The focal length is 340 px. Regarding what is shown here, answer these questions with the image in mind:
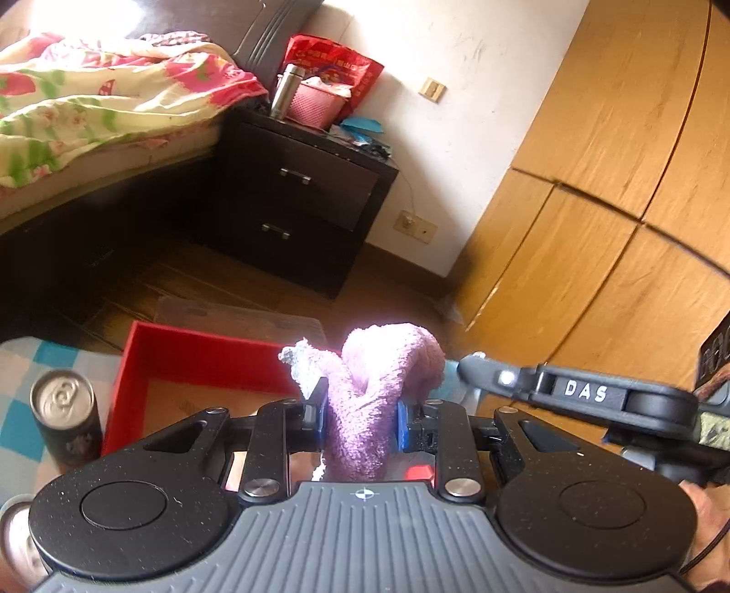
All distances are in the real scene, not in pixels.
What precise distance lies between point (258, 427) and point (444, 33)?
1.482 meters

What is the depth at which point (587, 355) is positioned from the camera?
0.588 m

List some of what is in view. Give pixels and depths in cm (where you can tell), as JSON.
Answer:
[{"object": "blue-and-white checked cloth", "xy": [28, 365]}, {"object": "open red box", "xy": [192, 356], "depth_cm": 31.5}, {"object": "wooden wardrobe", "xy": [616, 183], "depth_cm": 60.7}, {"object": "dark nightstand", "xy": [301, 196], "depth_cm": 95.3}, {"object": "purple fluffy towel", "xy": [379, 392]}]

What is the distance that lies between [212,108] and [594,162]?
1.016 meters

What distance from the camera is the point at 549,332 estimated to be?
734 millimetres

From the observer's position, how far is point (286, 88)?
868 mm

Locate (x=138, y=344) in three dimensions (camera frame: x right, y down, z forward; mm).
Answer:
(-220, 34, 276)

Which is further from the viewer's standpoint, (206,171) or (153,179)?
(206,171)

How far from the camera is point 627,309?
0.519 meters

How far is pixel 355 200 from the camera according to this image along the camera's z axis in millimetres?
956

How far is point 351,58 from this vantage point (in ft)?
3.301

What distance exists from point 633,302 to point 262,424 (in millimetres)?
685

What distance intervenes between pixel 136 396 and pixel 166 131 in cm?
58.1

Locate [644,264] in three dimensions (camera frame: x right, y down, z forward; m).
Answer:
(0.545, -0.088, 0.498)

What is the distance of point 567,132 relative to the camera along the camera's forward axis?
0.846m

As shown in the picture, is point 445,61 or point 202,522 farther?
point 445,61

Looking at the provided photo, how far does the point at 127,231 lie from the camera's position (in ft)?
2.033

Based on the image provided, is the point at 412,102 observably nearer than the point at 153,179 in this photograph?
No
